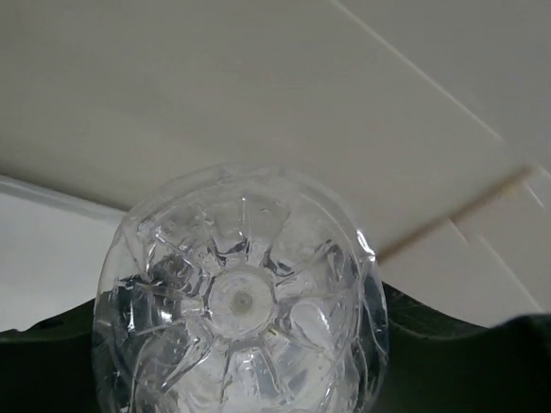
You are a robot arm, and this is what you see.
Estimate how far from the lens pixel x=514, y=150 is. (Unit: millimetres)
778 mm, roughly.

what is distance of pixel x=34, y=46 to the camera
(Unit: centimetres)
I'd say 49.8 cm.

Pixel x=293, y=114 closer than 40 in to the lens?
Yes

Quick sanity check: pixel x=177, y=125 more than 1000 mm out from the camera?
No

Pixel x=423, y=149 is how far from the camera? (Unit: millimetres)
Maybe 742 mm.

